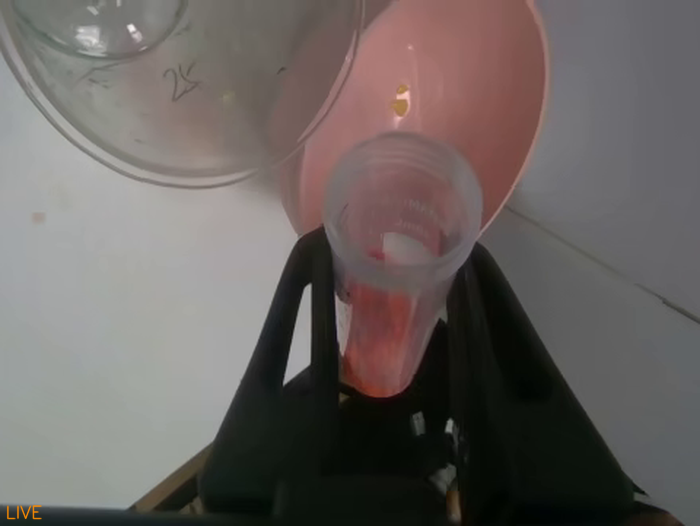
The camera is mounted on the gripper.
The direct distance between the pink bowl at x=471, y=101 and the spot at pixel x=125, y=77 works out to 176 millimetres.
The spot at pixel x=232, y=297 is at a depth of 288 millimetres.
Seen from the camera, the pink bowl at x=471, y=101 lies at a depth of 265 millimetres.
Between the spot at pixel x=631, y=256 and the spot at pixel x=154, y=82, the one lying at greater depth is the spot at pixel x=631, y=256.
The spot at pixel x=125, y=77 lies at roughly 191 millimetres from the camera.
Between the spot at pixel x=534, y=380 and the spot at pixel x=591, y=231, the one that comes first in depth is the spot at pixel x=534, y=380.
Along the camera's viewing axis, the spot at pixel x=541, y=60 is 229 millimetres out.
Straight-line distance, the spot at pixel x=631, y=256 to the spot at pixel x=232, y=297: 288 millimetres.
